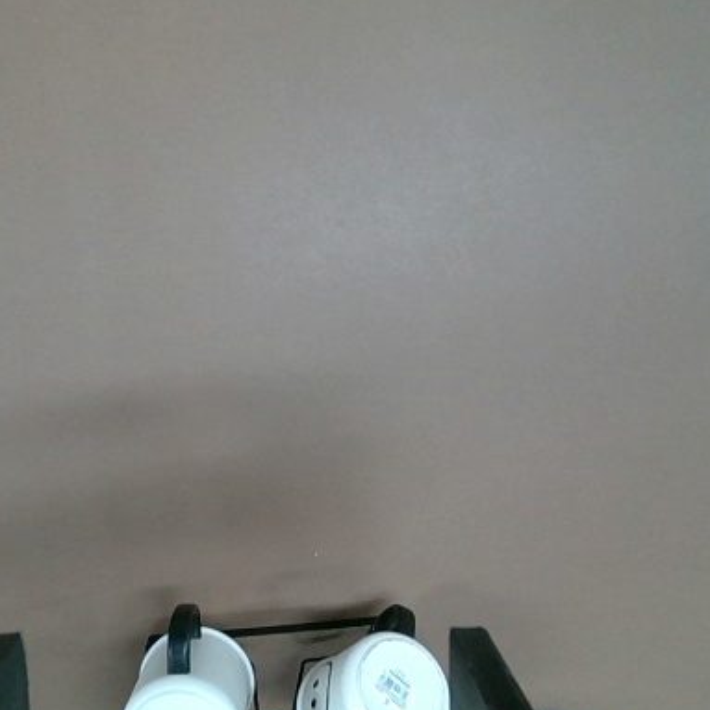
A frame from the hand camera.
Question for the scene: gripper goes 400 millimeters ahead in its facing direction — is the cup at x=375, y=703 still beyond it?
Answer: no
Relative to the gripper, how far over to the left or right is the cup at x=375, y=703? Give it in millimetres. Leave out the unit. Positive means right.
Answer: +76
Q: Based on the wrist camera image, which vertical direction must the end effector shift to point directly at the cup at x=375, y=703?
Answer: down
